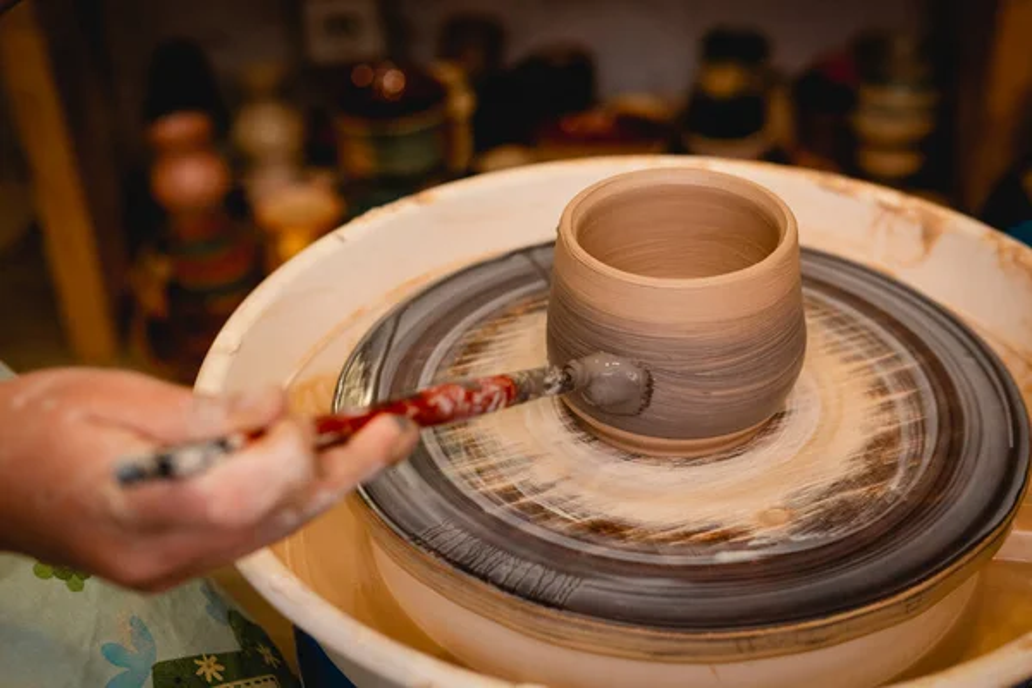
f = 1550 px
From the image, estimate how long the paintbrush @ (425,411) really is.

Approx. 19.3 cm.

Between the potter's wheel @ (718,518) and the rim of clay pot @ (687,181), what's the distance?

Approx. 15.0 cm.

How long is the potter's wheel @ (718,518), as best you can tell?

Approx. 27.0 cm.

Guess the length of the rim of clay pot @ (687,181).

Approx. 9.7 cm.

